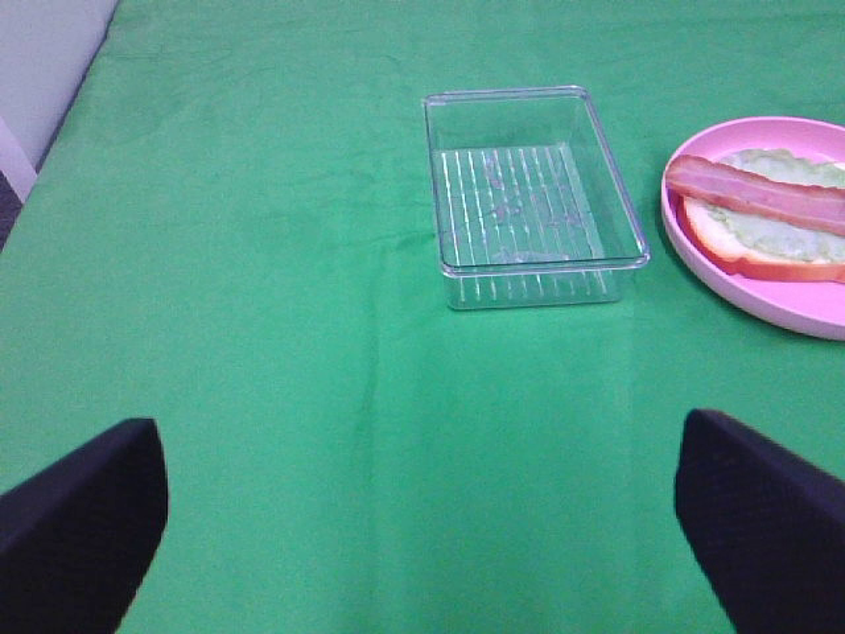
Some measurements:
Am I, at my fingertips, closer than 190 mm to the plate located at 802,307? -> No.
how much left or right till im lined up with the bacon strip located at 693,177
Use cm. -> Right by 20.8 cm.
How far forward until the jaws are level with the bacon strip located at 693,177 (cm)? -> Around 37.7 cm.
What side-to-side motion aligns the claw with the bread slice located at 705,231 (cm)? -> Right by 20.6 cm.
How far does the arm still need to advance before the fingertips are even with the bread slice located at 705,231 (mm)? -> Around 340 mm.
